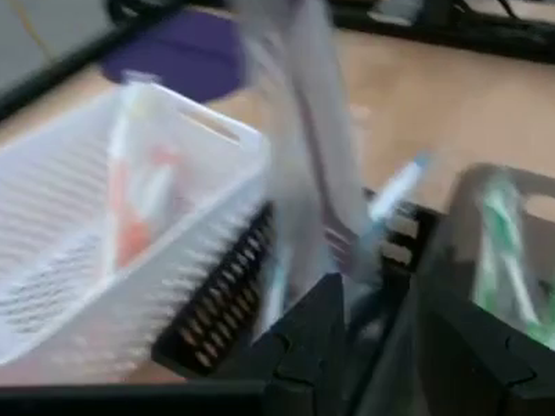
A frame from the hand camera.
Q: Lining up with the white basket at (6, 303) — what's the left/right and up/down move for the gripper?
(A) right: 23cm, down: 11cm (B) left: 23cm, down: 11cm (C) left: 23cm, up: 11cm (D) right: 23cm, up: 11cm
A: B
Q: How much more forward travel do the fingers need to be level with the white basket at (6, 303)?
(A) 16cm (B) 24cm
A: A
